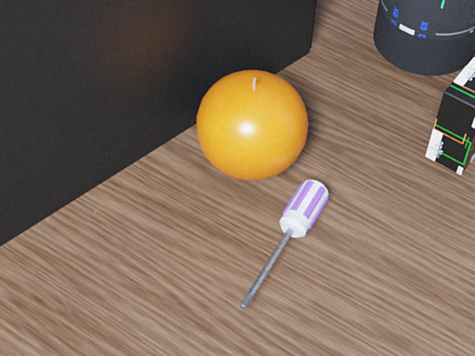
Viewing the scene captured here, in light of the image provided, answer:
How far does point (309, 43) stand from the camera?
75.5 cm

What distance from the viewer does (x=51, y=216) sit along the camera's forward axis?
2.136ft

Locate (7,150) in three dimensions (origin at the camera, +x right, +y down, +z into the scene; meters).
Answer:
(-0.147, -0.018, 0.577)

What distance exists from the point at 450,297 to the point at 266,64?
9.44 inches

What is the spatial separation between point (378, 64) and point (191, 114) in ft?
0.563

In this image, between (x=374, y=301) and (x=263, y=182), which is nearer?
(x=374, y=301)

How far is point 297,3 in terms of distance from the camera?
705 millimetres

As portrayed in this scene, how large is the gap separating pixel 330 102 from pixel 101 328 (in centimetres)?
26.5

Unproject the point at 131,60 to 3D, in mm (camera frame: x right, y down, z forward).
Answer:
(-71, -79, 608)

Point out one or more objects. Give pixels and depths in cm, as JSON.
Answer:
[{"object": "screwdriver", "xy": [293, 225], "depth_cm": 62.9}]

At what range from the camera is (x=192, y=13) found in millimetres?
622

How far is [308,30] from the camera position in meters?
0.740

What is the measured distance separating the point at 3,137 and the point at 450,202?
322 mm

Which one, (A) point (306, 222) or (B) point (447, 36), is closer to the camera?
(A) point (306, 222)

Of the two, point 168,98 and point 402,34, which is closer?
point 168,98

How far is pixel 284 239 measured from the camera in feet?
2.056

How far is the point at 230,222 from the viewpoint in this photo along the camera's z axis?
2.136 feet

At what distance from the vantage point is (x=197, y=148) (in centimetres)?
69.5
